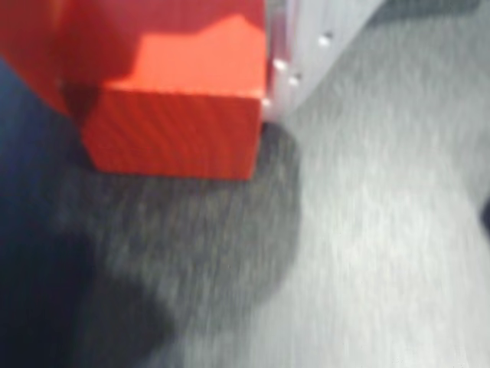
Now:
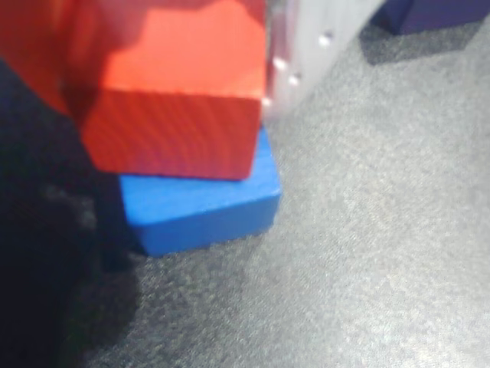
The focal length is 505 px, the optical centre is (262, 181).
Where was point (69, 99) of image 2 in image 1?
on the gripper
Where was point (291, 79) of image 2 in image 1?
moved
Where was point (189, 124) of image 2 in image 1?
moved
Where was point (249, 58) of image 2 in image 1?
moved
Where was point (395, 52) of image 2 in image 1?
out of view
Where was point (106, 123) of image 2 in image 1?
moved
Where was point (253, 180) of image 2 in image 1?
moved
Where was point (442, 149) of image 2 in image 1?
out of view
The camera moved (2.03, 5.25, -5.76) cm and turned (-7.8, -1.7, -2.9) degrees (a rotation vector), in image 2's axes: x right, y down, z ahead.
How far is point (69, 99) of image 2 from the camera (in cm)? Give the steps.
Match in image 1: it moves with the camera, so can't triangulate
Estimated depth ≈ 7.9 cm
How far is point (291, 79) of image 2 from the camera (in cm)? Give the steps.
Match in image 1: it moved, so can't triangulate
Estimated depth ≈ 8.9 cm
